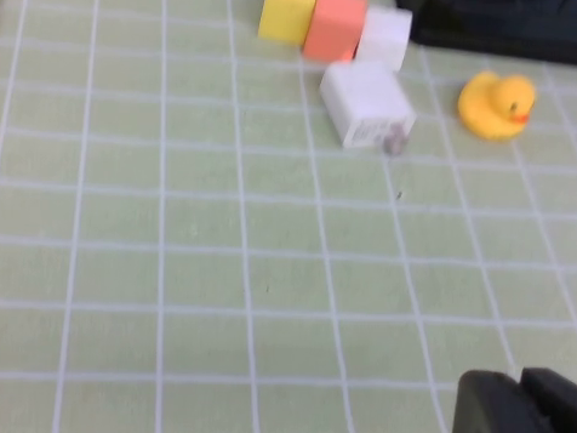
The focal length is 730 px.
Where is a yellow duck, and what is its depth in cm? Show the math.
Position in the image: (493, 102)
Edges: (458, 102), (530, 110)
Size in pixels = √((530 − 458)² + (110 − 102)²) = 72 px
Actual size ≈ 4.8 cm
Distance from the camera = focal length × actual size ÷ size in pixels = 730 × 4.8 ÷ 72 = 48.7 cm
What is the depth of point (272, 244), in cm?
43.5
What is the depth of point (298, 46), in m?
0.55
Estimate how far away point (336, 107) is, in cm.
49.5
